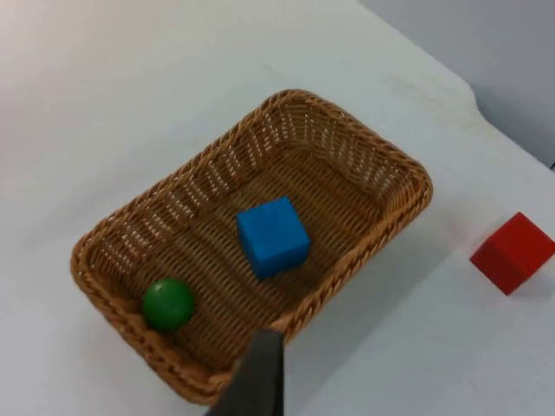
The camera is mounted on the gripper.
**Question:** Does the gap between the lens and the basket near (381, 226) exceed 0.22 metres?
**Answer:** Yes.

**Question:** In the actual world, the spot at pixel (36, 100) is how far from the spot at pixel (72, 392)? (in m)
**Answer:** About 0.346 metres, straight-line.

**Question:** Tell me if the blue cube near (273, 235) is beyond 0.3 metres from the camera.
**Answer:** Yes.

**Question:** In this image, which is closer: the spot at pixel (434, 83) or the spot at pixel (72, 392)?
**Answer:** Closer: the spot at pixel (72, 392)

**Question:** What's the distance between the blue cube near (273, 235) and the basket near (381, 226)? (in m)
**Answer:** 0.097 metres

